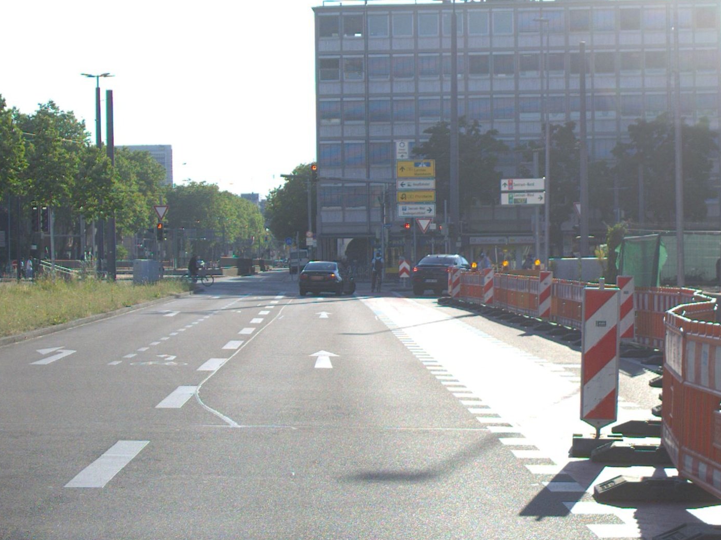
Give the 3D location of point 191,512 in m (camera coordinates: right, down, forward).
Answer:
(-1.01, 1.44, 10.53)

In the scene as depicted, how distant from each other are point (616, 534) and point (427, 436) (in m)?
5.60

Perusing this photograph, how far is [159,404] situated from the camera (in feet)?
59.6

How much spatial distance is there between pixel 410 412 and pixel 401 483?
581cm

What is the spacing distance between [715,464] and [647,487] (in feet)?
2.34

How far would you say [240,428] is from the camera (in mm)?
15830

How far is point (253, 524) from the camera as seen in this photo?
10078mm

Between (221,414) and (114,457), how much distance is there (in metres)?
3.79

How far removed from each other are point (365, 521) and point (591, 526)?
1.31m

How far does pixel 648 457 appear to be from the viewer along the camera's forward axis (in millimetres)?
13173

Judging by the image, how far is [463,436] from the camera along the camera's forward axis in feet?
51.0

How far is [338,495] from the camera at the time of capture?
460 inches

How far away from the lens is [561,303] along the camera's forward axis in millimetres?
39780

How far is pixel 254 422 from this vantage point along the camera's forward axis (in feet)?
53.9

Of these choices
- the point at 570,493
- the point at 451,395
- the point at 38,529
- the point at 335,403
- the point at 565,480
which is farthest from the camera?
the point at 451,395

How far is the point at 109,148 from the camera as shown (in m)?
64.8

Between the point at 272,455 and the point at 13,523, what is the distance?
152 inches

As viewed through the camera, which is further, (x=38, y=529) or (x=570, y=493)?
(x=570, y=493)

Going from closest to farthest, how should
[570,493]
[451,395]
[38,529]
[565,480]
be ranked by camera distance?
[38,529], [570,493], [565,480], [451,395]

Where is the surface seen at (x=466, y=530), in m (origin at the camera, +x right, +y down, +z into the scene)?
(0.60, 1.48, 10.10)

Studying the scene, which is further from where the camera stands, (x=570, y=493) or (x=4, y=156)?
(x=4, y=156)

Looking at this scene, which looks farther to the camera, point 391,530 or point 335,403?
point 335,403

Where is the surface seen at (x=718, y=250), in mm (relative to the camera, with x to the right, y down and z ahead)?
(13257, -727, 65662)
